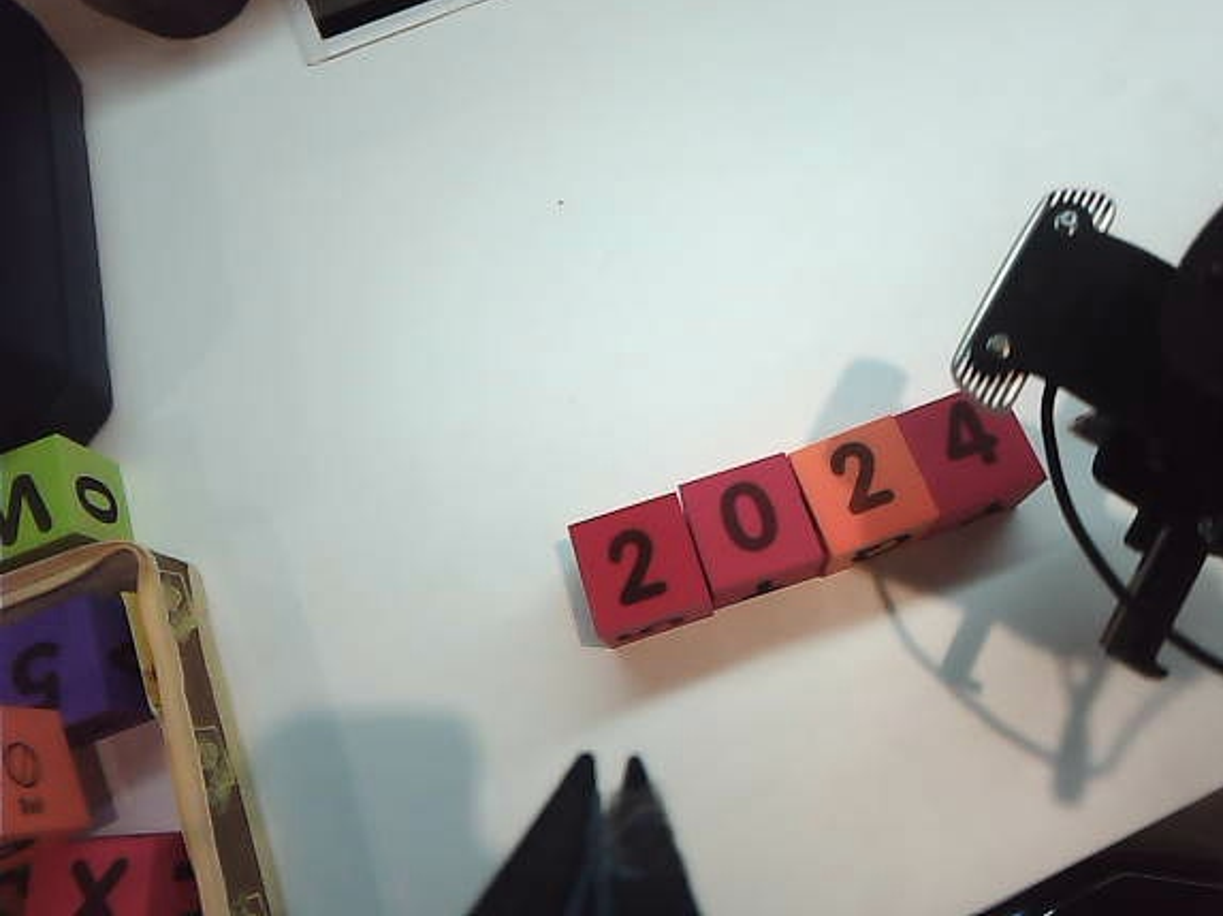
What's the distance from my viewpoint to the pinkish-red block at (974,455)? Measure in millimeters. A rough figure will do. Just the number.
429

Does the orange block at (865,490) fit in 85 millimetres of space side to side?
yes

Is the red block at (752,526) small enough across to fit a 110 millimetres opening?
yes

How far does the camera sit from the red block at (752,526)? Measure in millimeters. A rough figure will do. Just the number.
422

How long would a straight line from the pinkish-red block at (974,455) to the orange block at (865,490) be? Measure in millimeters. A rough figure will do. Just the number.
51

